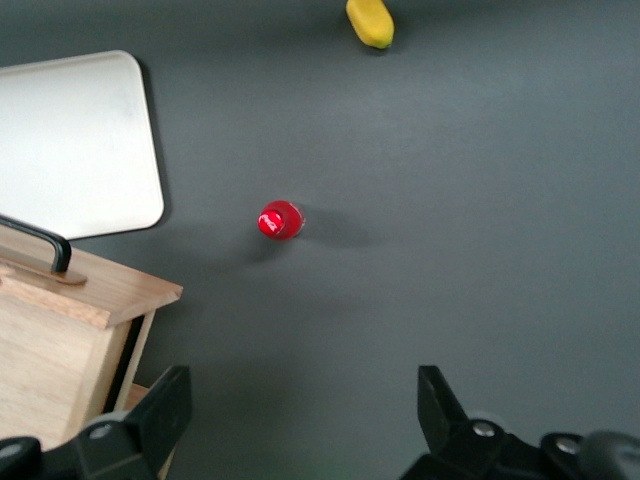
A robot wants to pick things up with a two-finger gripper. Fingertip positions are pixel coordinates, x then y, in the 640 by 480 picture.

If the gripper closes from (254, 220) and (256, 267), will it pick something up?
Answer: No

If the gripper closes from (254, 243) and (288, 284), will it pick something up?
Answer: No

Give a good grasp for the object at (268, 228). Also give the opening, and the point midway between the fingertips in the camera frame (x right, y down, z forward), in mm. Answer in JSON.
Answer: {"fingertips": [[278, 198], [283, 245]], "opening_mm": 56, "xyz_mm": [-51, -22, 455]}

